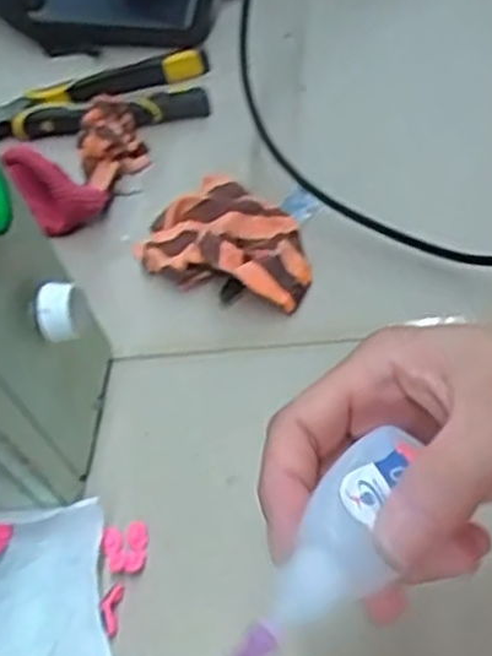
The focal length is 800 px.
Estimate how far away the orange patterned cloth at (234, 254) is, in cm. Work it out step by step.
Edge pixels: (151, 227), (312, 280)
Actual span ≈ 9.9 cm
Span in the image = √((312 − 151)² + (280 − 227)²) = 169 px
Distance from the camera = focal length × actual span / span in the image = 800 × 9.9 / 169 = 46.9 cm
